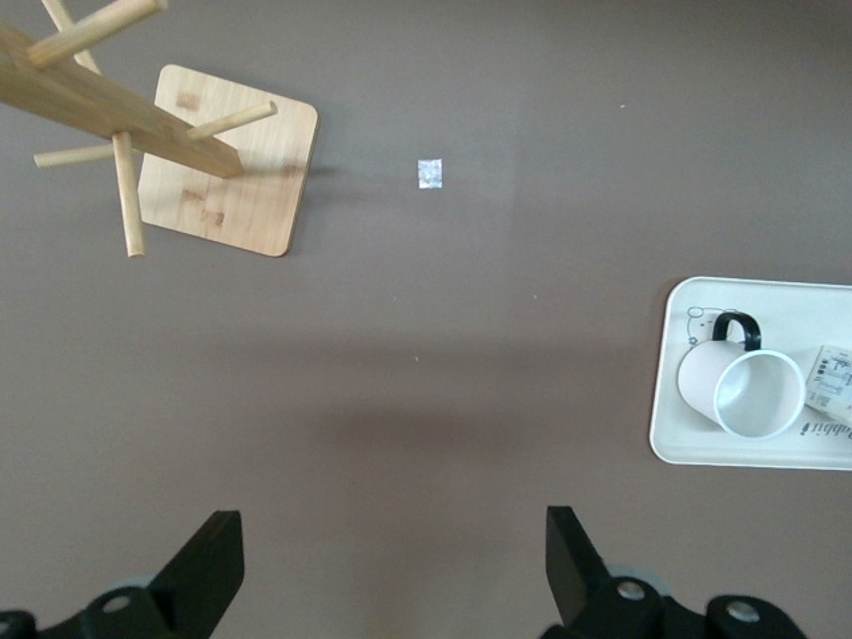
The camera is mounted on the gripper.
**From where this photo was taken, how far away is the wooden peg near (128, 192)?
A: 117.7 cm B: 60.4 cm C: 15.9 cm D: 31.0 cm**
D

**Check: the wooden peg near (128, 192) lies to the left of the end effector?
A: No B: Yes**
B

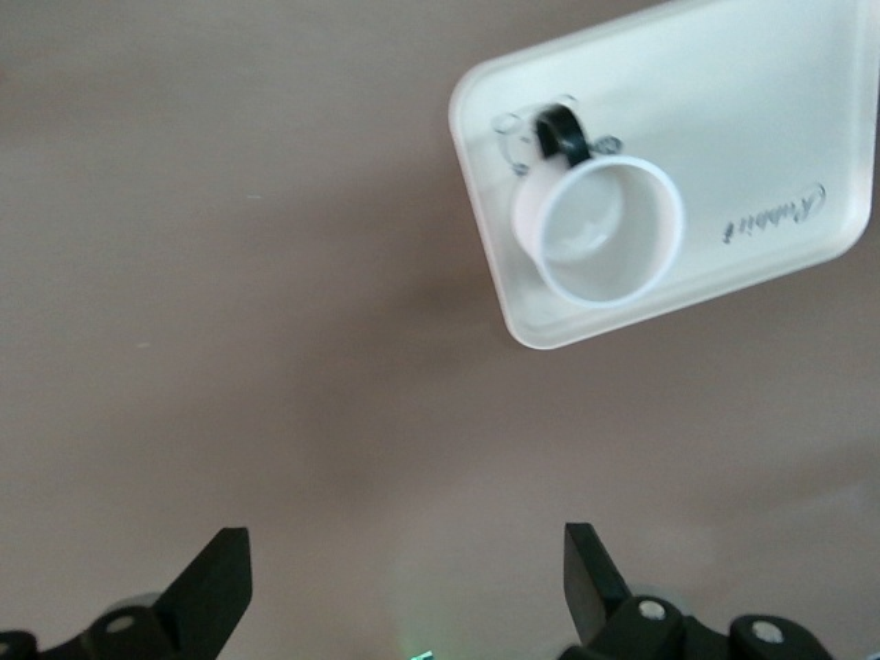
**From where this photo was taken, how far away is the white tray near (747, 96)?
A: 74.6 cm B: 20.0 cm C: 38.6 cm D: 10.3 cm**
C

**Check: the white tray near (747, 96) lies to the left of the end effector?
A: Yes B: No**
B

